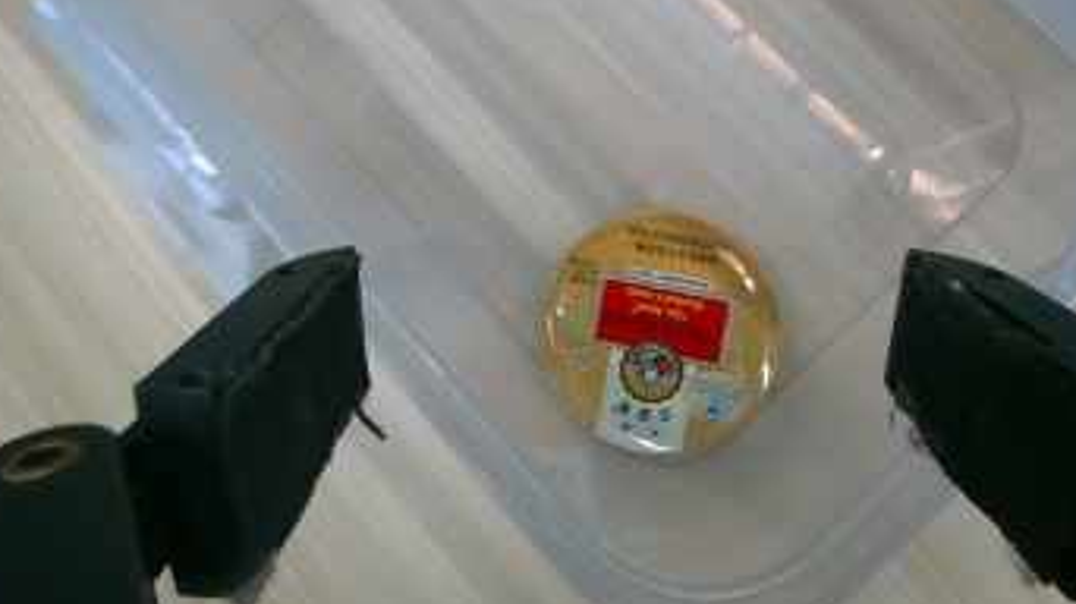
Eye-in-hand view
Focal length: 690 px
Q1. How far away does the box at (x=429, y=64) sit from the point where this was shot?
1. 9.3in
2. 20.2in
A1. 1

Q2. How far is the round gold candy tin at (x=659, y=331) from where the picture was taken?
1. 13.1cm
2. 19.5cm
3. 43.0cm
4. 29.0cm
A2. 2

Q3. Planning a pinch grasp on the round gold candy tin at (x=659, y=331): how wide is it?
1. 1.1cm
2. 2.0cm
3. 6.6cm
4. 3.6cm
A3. 3

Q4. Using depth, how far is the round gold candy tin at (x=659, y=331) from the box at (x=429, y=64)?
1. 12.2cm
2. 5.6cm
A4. 1

